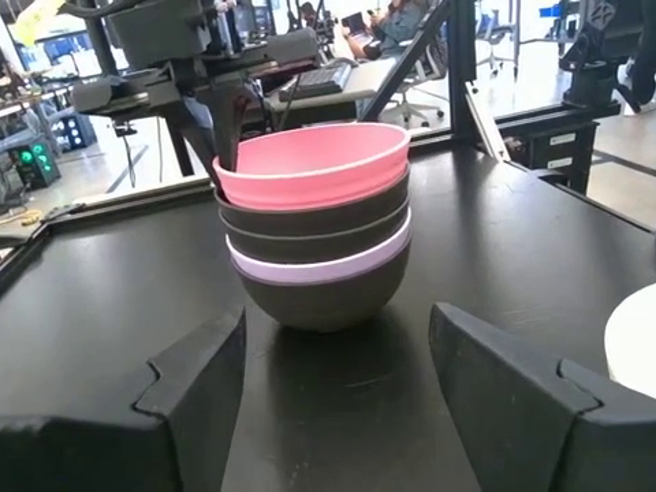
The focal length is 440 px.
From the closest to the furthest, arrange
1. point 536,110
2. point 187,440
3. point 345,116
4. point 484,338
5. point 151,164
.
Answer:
point 187,440
point 484,338
point 536,110
point 345,116
point 151,164

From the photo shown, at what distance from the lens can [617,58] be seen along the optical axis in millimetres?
763

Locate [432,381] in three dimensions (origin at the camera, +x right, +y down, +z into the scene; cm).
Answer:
(7.2, 9.5, 31.3)

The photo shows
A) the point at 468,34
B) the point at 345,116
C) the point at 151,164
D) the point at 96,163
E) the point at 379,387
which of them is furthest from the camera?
the point at 96,163

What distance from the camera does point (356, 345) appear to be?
359 millimetres

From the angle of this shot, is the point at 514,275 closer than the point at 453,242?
Yes

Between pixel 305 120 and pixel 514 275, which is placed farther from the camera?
pixel 305 120

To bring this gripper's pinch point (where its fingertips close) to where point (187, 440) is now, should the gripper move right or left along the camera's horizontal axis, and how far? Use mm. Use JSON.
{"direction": "left", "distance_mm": 24}

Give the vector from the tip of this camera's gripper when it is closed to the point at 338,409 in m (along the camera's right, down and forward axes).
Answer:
(0.003, 0.092, 0.194)

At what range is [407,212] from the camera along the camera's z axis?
0.329 metres

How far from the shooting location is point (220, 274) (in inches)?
19.63

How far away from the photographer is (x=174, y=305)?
1.489 ft

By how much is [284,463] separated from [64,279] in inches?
16.76

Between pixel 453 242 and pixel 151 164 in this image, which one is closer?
pixel 453 242

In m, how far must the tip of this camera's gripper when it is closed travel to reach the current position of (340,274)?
0.197

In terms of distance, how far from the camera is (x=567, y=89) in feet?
2.714

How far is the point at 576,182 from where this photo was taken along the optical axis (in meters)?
0.837

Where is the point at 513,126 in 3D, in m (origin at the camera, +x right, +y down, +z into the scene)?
(0.320, -0.208, 0.789)

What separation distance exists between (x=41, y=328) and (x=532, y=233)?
1.733 ft

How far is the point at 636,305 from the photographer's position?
0.246 meters

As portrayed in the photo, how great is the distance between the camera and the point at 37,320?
1.532 ft

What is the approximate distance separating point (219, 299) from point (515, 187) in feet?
1.300

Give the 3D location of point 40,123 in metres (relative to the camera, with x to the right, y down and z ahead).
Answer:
(-3.041, -1.293, 4.460)

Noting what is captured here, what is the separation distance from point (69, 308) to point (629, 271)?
56.0 cm

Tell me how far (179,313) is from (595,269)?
0.389 m

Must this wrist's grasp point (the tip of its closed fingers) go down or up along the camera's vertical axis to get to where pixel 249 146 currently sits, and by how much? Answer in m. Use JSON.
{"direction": "up", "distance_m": 0.105}

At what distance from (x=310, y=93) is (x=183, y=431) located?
43.78 inches
